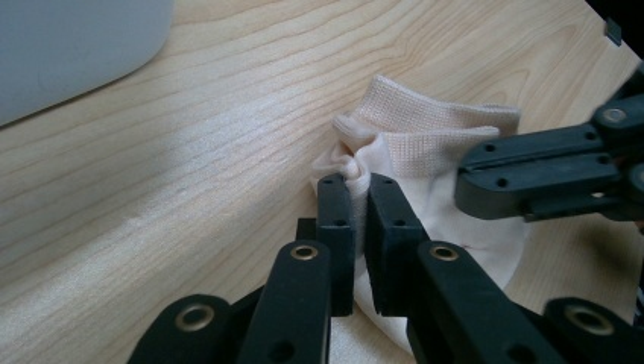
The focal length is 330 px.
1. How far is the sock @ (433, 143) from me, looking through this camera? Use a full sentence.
From the viewpoint of this photo, the sock @ (433, 143) is 11.8 cm away.
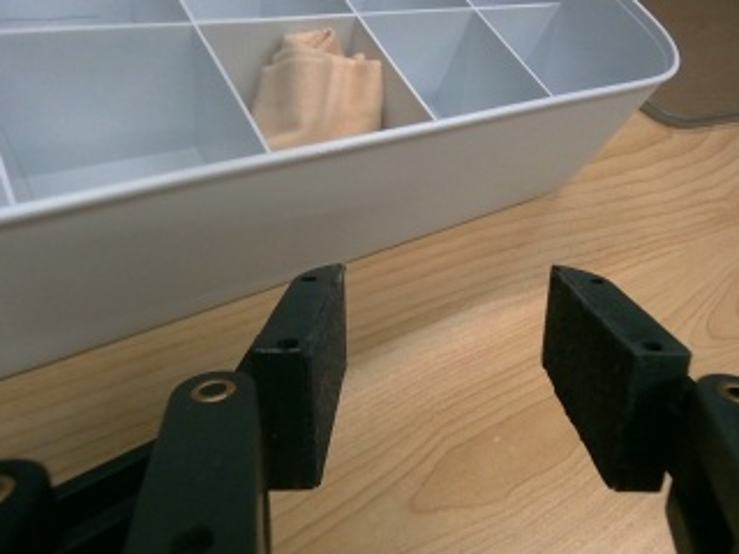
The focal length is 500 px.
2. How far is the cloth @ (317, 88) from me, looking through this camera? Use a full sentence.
From the viewpoint of this photo, the cloth @ (317, 88) is 17.1 cm away.
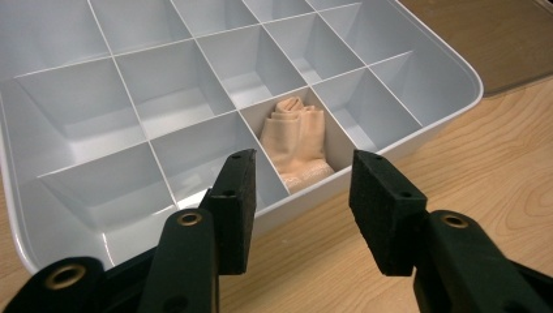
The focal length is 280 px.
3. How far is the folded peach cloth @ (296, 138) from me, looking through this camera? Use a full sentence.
From the viewpoint of this photo, the folded peach cloth @ (296, 138) is 20.3 cm away.
